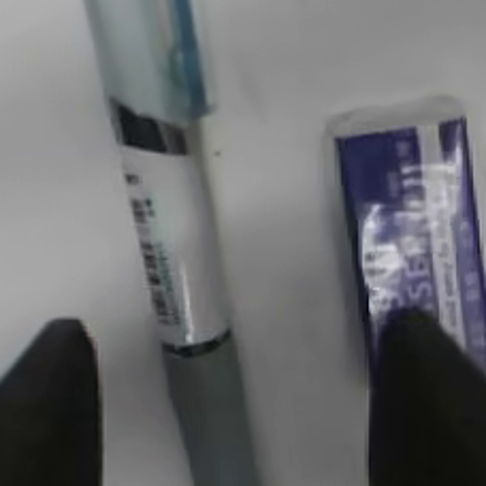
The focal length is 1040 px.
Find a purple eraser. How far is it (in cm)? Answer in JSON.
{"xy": [414, 231], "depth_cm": 15.6}
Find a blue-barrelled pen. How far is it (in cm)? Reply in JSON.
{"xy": [148, 165], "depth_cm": 15.4}
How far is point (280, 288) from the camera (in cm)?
17.0
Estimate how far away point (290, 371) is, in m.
0.174
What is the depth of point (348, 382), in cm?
17.5
